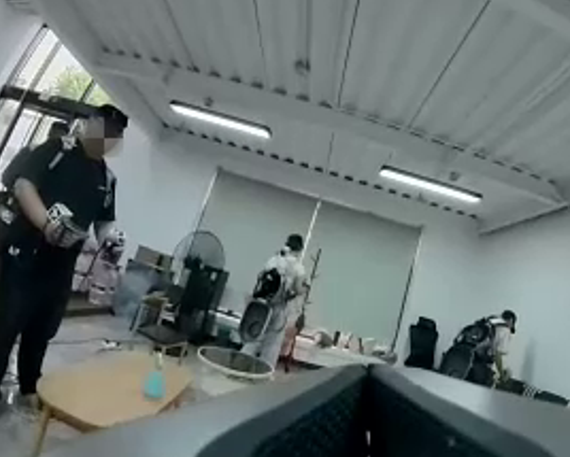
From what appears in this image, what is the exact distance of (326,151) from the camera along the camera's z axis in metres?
4.04

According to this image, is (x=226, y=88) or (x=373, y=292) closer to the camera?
(x=226, y=88)

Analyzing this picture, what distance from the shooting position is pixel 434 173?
3585 mm

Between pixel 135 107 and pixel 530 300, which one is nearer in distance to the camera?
pixel 530 300

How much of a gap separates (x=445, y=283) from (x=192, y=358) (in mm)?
3485

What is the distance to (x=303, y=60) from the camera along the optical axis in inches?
97.67

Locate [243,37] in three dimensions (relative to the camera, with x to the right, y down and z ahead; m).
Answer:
(-0.395, -1.559, 2.435)

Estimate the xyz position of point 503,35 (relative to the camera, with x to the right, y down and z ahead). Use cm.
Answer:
(128.0, -120.1, 146.5)

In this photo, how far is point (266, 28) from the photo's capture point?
2.25 metres

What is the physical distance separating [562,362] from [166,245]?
515.9cm

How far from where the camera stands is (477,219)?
14.452ft

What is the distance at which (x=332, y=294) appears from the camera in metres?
4.56

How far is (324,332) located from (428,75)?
3607 millimetres

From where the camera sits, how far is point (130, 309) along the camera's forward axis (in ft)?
13.65

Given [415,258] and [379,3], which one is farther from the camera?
[415,258]

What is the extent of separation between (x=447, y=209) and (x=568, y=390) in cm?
303.2

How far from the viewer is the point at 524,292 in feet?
10.24

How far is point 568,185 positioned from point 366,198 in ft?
8.90

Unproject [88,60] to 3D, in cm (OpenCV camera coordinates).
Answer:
(-229.3, -182.1, 323.3)

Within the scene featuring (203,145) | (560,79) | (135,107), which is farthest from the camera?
(203,145)

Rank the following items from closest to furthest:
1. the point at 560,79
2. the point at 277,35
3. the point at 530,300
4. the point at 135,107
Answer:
the point at 560,79 → the point at 277,35 → the point at 530,300 → the point at 135,107

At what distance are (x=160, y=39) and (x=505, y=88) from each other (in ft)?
10.12

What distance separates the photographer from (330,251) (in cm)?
461.8
